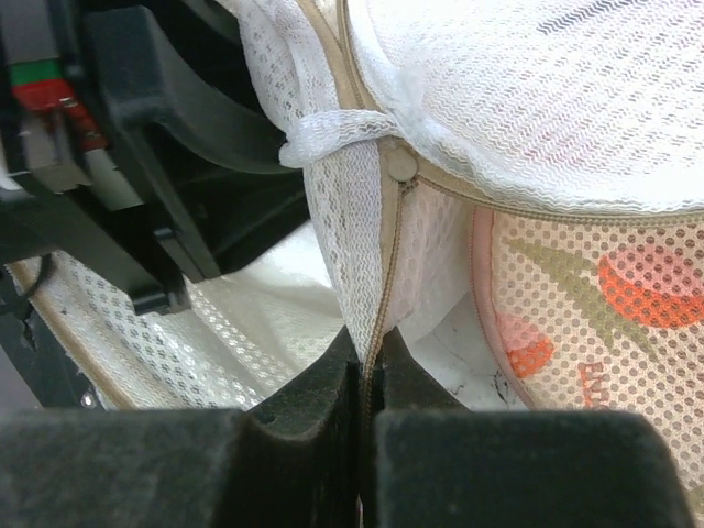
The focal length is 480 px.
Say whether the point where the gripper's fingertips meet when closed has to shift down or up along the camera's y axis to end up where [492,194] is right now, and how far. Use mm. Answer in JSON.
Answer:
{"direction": "up", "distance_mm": 37}

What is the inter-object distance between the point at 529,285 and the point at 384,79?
7.1cm

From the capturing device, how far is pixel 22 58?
0.271 feet

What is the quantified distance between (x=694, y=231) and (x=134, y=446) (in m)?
0.13

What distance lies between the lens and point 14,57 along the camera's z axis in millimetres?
83

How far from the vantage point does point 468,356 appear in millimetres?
182

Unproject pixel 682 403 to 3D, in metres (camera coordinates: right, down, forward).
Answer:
(0.088, 0.037, 0.119)

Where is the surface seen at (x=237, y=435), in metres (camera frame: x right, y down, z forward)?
(-0.008, 0.012, 0.035)

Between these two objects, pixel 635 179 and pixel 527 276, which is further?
pixel 527 276

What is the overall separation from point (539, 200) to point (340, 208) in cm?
5.0

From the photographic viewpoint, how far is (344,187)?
120 millimetres

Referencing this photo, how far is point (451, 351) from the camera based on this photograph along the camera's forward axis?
18.4 cm

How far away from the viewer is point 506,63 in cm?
12.2

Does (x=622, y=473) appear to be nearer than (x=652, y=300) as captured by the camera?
Yes

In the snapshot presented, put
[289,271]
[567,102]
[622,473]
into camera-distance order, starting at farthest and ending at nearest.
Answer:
[289,271] → [567,102] → [622,473]

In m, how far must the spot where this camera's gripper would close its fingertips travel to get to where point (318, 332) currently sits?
0.05

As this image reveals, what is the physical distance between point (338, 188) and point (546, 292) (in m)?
0.07

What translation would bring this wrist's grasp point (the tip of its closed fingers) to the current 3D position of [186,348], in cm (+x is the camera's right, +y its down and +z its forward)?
(-7.5, 1.6, 5.5)

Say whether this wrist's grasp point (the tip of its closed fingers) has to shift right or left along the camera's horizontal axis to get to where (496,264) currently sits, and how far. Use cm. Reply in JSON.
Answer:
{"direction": "right", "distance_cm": 3.8}

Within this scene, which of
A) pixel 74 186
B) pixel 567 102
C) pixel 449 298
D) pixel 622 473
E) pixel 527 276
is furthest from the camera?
pixel 449 298

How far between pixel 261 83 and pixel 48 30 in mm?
56

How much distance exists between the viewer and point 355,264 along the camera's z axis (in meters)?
0.12

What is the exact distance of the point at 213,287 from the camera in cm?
19.5

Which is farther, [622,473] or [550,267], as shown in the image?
[550,267]

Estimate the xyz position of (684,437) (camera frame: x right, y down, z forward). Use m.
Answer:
(0.089, 0.047, 0.119)

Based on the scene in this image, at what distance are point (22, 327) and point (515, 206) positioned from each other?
15.31 inches

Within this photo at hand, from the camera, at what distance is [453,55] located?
0.411 ft
